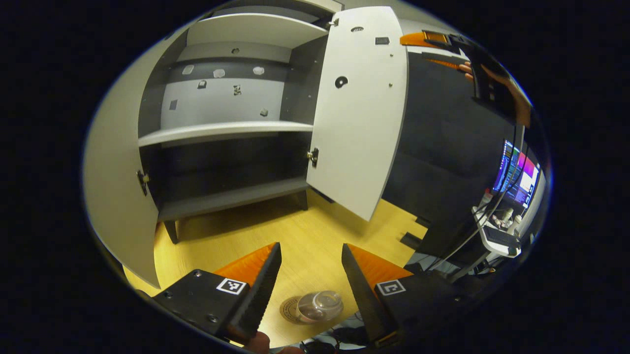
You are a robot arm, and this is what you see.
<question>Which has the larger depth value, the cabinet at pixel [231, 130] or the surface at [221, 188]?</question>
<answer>the surface at [221, 188]</answer>
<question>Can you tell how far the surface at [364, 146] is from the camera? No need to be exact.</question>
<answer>11 inches</answer>
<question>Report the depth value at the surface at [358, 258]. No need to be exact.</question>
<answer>4 inches</answer>
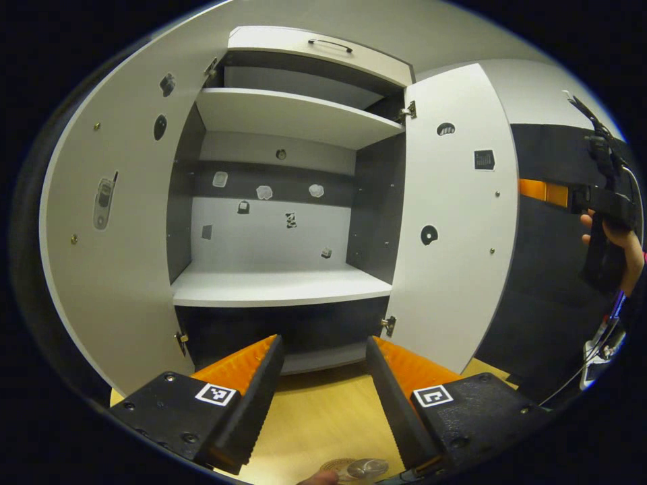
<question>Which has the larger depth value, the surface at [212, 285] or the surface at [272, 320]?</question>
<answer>the surface at [272, 320]</answer>
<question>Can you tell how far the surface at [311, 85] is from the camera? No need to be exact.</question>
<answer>19 inches</answer>
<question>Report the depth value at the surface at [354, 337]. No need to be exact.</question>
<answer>19 inches</answer>
